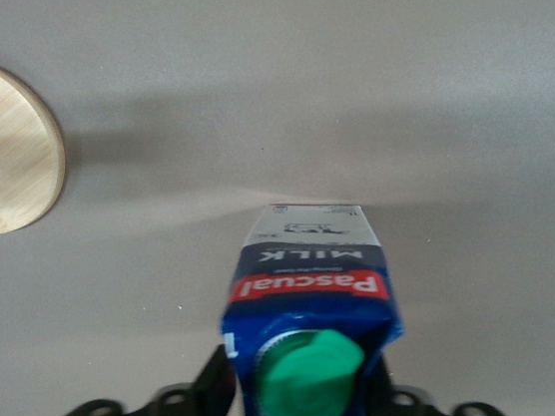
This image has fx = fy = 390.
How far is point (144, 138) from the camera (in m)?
0.29
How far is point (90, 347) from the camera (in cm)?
33.0
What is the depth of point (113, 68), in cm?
27.3
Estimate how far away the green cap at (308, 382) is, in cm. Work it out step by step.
Real size ≈ 3.1 cm
Edge pixels: (259, 367), (350, 396)
Size in pixels = √((350 - 259)² + (396 - 367)²) = 96 px
Depth = focal length × real size / size in pixels = 390 × 3.1 / 96 = 12.6 cm
